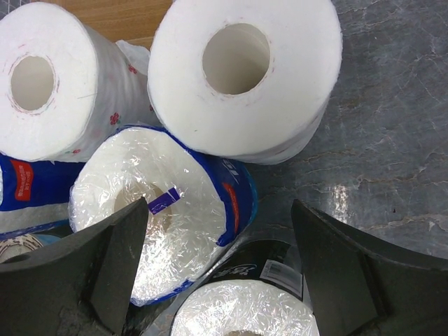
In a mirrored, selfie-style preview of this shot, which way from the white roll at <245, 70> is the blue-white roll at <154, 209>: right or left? right
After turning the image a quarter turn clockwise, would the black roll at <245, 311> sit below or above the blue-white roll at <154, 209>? below
